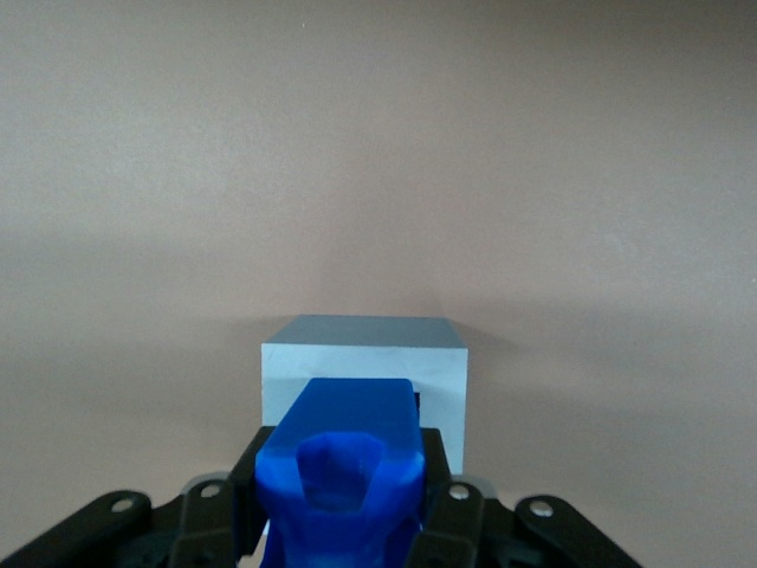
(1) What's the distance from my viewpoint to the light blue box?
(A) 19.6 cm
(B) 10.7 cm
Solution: A
